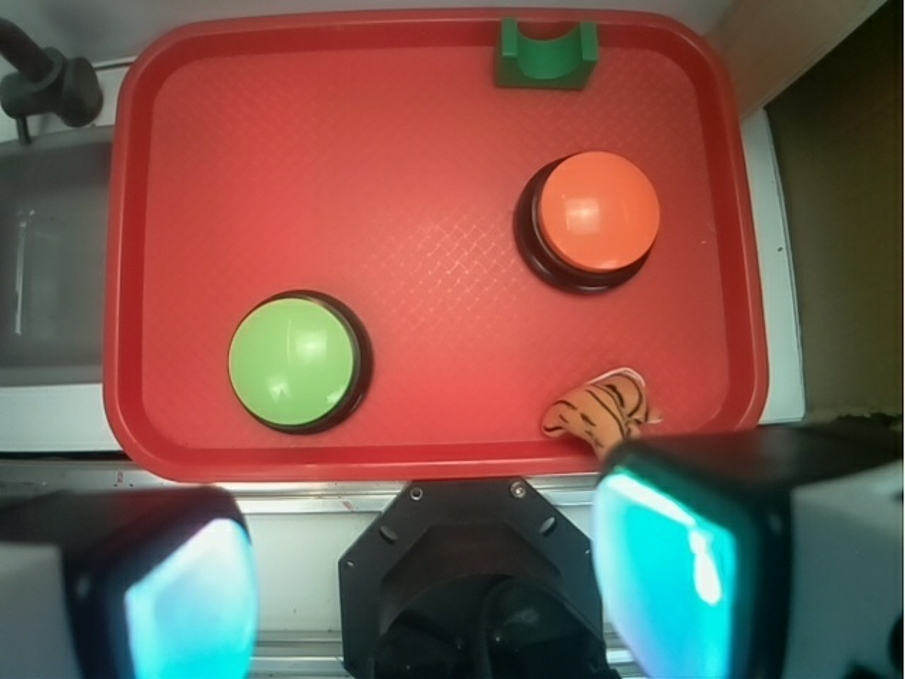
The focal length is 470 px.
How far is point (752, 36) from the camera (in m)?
0.27
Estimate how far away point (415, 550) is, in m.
0.25
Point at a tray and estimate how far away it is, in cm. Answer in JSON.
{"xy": [410, 186], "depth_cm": 29.7}
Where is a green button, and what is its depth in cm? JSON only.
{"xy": [292, 362], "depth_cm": 25.4}
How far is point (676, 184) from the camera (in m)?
0.30
